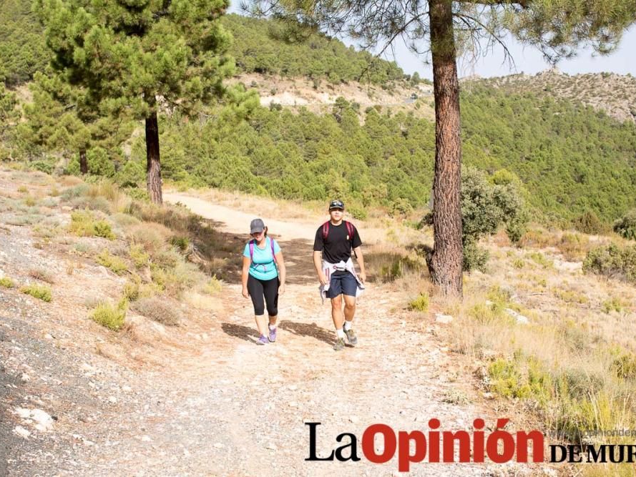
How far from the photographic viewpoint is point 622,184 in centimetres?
7686

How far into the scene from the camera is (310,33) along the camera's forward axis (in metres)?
9.36

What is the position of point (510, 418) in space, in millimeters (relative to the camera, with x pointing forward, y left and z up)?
(4532, -1619, -1511)

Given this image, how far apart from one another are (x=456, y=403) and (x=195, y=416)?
7.65 feet

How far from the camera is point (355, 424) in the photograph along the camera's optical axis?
4.57 meters

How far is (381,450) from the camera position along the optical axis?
13.6 ft

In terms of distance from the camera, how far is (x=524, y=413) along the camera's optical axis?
459cm

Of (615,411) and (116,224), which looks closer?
(615,411)

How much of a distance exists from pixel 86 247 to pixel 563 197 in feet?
244

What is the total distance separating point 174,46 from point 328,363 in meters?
9.08

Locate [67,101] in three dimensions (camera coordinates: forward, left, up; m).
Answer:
(24.60, 11.25, 6.14)

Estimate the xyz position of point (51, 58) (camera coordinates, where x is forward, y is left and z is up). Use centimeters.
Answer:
(1352, 657, 443)

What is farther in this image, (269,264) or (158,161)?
(158,161)

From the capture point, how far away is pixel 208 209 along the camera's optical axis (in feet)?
77.7

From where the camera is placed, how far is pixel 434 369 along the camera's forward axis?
5945 millimetres

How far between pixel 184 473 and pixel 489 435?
232 centimetres

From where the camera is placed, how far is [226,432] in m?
4.38

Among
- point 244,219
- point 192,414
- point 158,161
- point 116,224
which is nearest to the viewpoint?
point 192,414

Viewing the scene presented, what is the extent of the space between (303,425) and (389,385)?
4.14 feet

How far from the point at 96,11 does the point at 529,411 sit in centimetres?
1267

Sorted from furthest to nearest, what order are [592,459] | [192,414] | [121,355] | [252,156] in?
[252,156] > [121,355] > [192,414] > [592,459]

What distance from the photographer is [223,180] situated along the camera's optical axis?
44909 mm

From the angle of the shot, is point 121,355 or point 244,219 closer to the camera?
point 121,355
